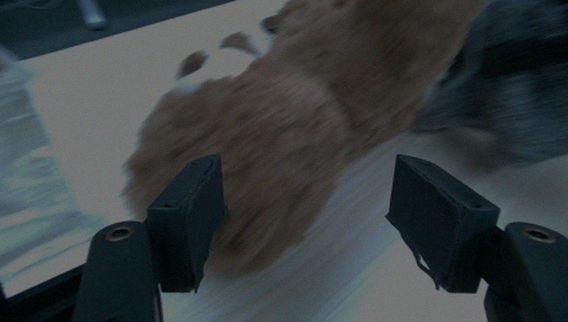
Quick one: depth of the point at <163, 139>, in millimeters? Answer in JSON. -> {"value_mm": 127}
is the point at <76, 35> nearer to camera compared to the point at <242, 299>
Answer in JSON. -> {"value": false}
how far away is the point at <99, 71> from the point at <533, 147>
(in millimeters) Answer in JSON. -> {"value_mm": 402}
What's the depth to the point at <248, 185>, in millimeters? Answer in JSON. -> {"value_mm": 122}
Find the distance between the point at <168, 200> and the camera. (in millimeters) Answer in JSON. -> {"value_mm": 73}
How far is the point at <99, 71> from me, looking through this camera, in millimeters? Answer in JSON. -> {"value_mm": 312}
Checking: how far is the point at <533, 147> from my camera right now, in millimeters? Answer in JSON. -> {"value_mm": 208}
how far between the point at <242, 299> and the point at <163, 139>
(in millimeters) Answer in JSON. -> {"value_mm": 126}
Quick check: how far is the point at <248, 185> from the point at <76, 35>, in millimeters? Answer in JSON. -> {"value_mm": 1682}
